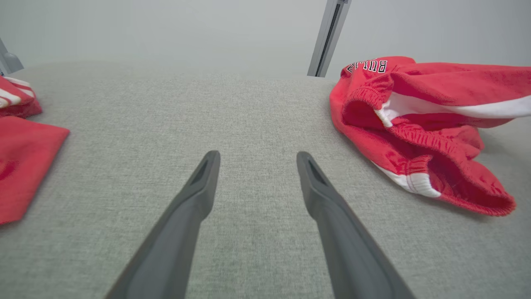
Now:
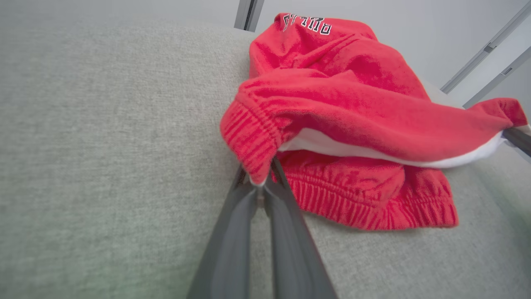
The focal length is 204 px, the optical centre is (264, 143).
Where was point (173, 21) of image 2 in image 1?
[275, 79]
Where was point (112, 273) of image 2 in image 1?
[276, 214]
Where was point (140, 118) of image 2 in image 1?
[273, 142]
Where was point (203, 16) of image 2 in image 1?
[283, 66]
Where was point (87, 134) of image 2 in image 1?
[251, 149]
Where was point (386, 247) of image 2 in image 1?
[445, 236]
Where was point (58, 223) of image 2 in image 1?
[249, 189]
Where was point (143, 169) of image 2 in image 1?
[281, 168]
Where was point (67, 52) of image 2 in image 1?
[227, 105]
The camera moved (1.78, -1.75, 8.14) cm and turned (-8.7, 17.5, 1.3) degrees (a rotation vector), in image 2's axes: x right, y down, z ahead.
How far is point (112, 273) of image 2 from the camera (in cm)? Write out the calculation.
Match in image 1: (276, 214)
Lens distortion: too large to triangulate
Depth: about 7.0 cm
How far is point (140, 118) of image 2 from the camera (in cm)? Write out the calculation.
Match in image 1: (273, 142)
Lens distortion: small
Without the rotation = (273, 142) rotated by (8.7, -17.5, -1.3) degrees = (209, 110)
Shift in x = 209 - 140 = 69 px
Pixels from centre = 209 - 264 = -55 px
Depth = (focal length * move right - pixels from centre * move ahead) / shift = (204 * 1.78 - (-55) * 8.14) / 69 = (363.12 - (-447.7)) / 69 = 810.82 / 69 = 11.8 cm
